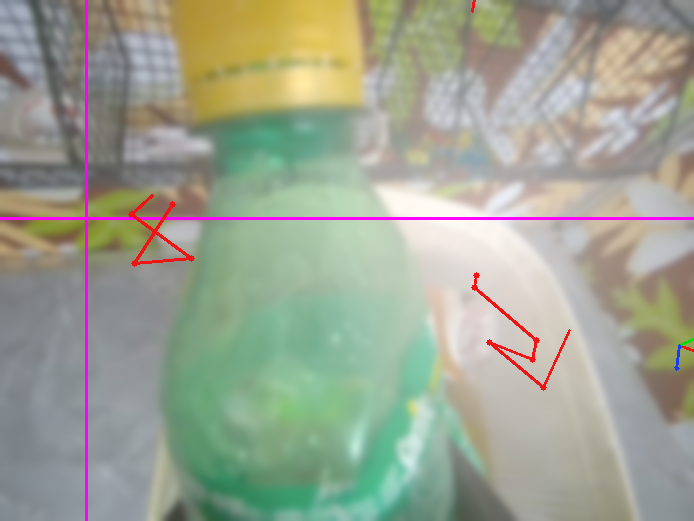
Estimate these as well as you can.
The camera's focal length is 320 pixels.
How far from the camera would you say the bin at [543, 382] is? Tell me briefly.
Estimated at 23.7 cm.
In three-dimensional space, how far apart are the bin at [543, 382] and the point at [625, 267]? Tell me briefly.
Best guess: 61.3 cm.
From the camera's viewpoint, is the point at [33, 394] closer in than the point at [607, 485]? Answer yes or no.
no
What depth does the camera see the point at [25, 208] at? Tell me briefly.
Roughly 38.6 cm from the viewpoint.
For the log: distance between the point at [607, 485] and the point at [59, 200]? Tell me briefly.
About 57.3 cm apart.
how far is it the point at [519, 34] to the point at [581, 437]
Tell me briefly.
Estimated: 36.9 cm.
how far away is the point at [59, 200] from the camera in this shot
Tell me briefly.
The depth is 39.0 cm.
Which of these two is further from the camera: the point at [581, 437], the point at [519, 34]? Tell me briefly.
the point at [519, 34]
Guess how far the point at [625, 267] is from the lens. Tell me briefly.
67.7 cm from the camera.
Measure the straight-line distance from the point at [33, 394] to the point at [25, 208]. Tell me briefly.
About 20.9 cm.
